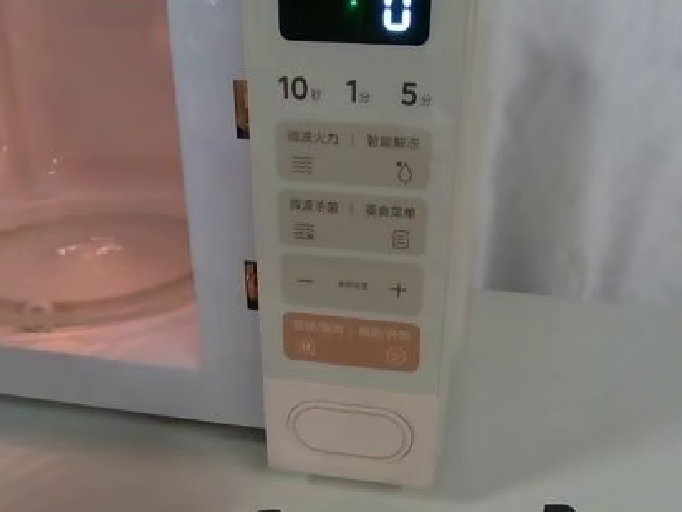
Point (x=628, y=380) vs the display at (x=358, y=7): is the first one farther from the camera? yes
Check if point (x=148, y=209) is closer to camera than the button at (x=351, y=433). no
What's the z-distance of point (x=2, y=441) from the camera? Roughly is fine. around 35 centimetres
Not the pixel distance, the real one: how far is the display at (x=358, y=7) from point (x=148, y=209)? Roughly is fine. around 36 centimetres
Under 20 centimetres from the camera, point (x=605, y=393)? no
